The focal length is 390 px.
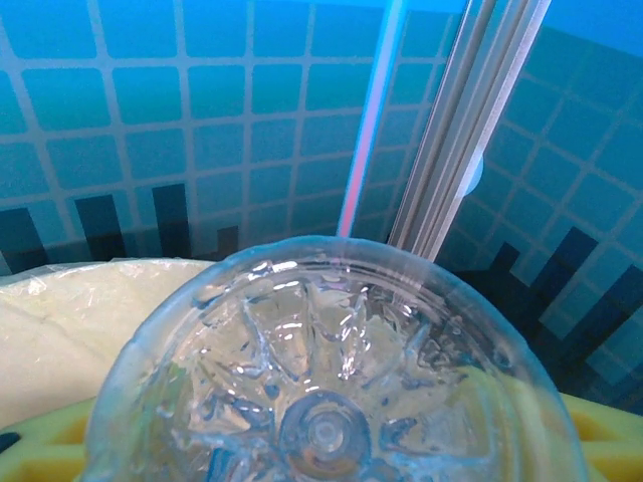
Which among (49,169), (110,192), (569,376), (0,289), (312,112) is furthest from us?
(569,376)

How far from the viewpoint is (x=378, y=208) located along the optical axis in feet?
1.20

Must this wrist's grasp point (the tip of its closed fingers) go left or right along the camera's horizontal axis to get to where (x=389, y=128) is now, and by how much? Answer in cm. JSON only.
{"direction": "right", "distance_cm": 5.1}

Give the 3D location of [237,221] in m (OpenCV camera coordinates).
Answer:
(-0.064, -0.018, 0.295)

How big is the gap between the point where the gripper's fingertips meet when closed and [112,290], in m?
0.14

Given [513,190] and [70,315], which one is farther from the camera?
[513,190]

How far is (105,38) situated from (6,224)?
117 millimetres

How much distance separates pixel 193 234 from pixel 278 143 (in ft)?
0.29

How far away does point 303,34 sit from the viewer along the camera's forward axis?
0.755 ft

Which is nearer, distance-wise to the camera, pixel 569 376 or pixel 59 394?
pixel 59 394

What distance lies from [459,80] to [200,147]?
0.638 ft

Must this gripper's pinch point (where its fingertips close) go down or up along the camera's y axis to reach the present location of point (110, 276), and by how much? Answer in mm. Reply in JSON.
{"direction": "up", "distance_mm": 19}

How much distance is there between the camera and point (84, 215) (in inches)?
9.20

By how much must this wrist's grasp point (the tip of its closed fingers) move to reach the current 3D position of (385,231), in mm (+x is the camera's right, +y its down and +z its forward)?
(61, -48, 303)

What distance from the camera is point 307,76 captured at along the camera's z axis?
0.814ft

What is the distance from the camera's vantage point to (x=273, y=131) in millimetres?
261

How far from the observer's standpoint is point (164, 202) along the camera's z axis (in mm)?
255

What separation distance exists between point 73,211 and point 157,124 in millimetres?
72

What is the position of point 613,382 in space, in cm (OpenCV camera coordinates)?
(20.8, 9.8, 27.8)

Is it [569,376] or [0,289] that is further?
[569,376]

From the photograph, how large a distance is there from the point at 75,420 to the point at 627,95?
0.995ft

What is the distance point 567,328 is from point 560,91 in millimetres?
174

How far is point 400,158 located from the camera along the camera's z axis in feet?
1.10

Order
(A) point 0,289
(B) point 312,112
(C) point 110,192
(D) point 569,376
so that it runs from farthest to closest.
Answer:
(D) point 569,376, (B) point 312,112, (C) point 110,192, (A) point 0,289

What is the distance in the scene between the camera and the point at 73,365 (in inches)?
7.32

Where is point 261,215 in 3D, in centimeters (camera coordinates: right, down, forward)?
(-4.7, -2.3, 30.3)

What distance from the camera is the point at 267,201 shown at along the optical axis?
0.975ft
